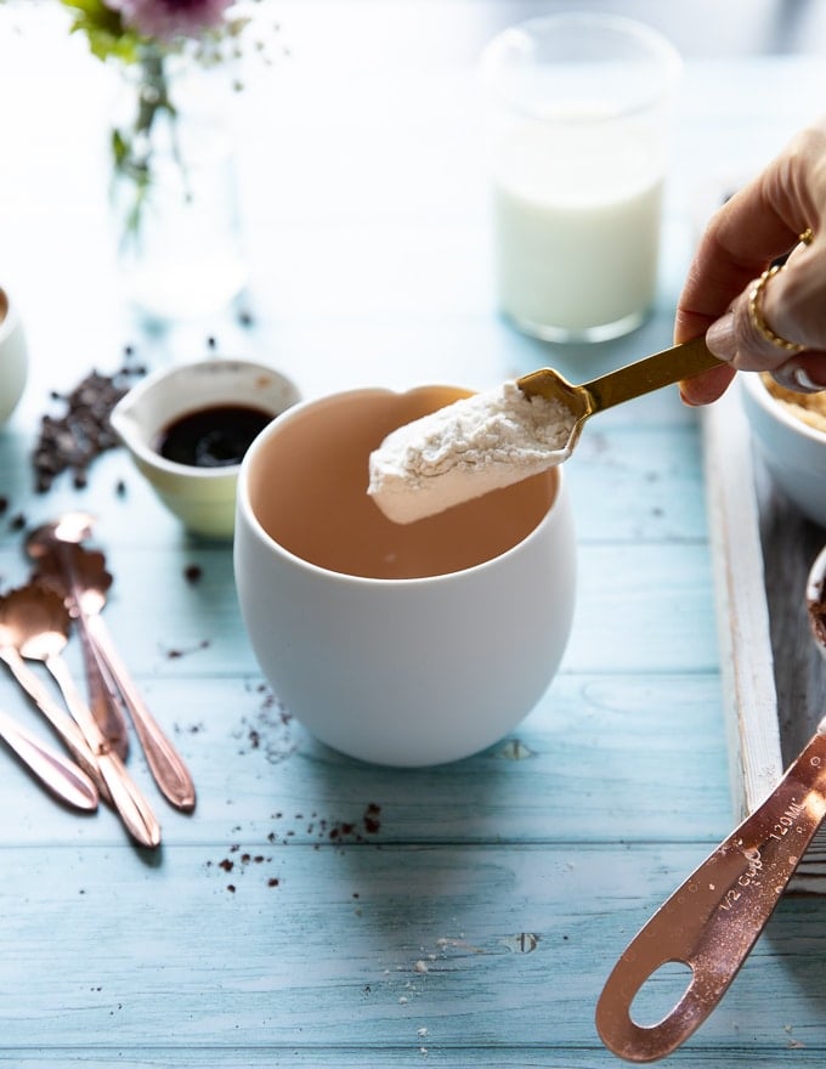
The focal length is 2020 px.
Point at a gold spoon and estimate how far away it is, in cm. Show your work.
Location: (618, 382)
Opposite edges: (529, 396), (716, 357)
Size in pixels = sqrt((716 - 529)^2 + (396 - 357)^2) = 191 px
Real size ≈ 5.1 cm
Depth = focal length * real size / size in pixels = 2020 * 5.1 / 191 = 53.9 cm
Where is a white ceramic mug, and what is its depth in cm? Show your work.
Location: (395, 590)
Opposite edges: (256, 441), (519, 722)
Size in pixels = sqrt((519 - 256)^2 + (722 - 441)^2) = 385 px
Real size ≈ 10.7 cm
Depth = focal length * real size / size in pixels = 2020 * 10.7 / 385 = 56.1 cm
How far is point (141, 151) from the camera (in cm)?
73.4
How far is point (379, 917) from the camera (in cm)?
56.8
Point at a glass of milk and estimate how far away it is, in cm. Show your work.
Location: (578, 171)
Opposite edges: (573, 339), (583, 13)
Size in pixels = sqrt((583 - 573)^2 + (339 - 13)^2) = 326 px
Real size ≈ 11.9 cm
Depth = focal length * real size / size in pixels = 2020 * 11.9 / 326 = 73.7 cm
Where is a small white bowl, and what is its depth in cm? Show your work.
Location: (182, 401)
Opposite edges: (168, 508), (224, 360)
Size in pixels = sqrt((224 - 168)^2 + (508 - 360)^2) = 158 px
Real size ≈ 5.3 cm
Depth = focal length * real size / size in pixels = 2020 * 5.3 / 158 = 67.8 cm
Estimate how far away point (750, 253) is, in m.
0.554
